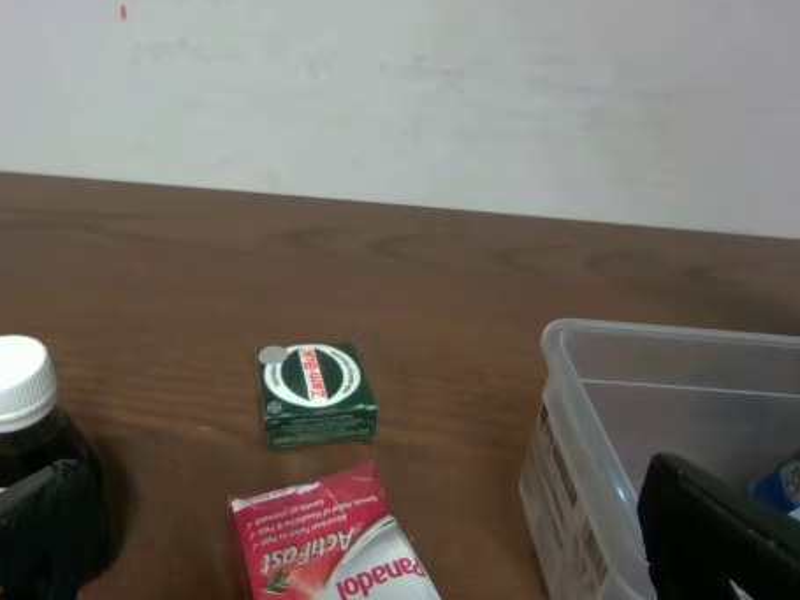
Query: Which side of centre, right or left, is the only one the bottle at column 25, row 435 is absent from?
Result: right
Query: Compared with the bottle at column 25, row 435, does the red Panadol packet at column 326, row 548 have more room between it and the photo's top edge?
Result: yes
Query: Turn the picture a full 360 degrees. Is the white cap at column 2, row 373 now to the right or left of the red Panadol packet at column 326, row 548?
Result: left
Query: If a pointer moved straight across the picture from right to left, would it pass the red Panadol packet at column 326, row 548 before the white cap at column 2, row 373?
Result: yes
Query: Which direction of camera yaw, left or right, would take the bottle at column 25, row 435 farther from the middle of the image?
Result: right
